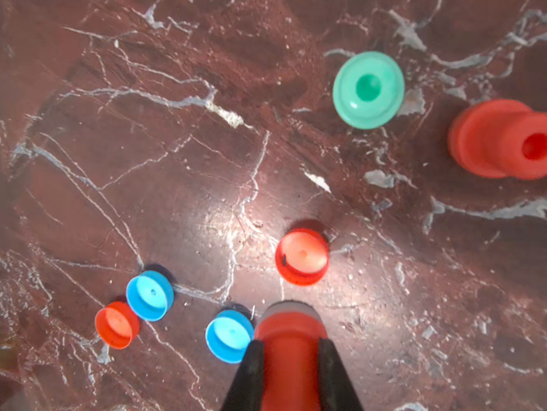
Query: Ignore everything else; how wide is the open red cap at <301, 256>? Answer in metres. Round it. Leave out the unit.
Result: 0.03
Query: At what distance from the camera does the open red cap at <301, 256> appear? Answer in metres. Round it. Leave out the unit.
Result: 0.14
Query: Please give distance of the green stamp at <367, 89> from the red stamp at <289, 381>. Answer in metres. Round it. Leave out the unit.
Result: 0.08
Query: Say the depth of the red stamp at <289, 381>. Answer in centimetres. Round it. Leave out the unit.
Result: 8
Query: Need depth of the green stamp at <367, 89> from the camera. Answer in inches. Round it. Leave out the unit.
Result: 4
